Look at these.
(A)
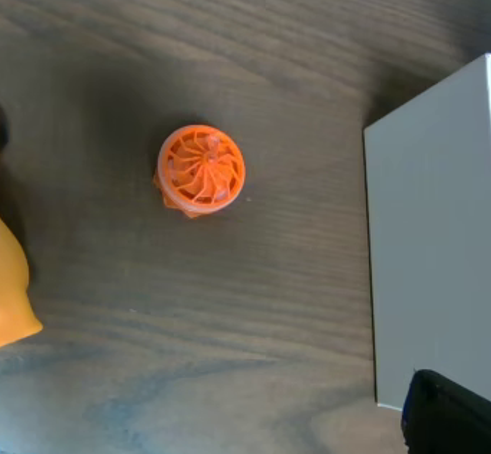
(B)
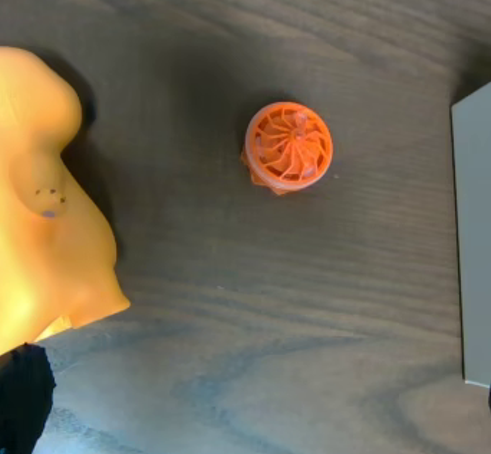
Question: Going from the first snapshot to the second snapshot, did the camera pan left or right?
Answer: Left

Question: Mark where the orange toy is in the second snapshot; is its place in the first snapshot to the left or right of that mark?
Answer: Left

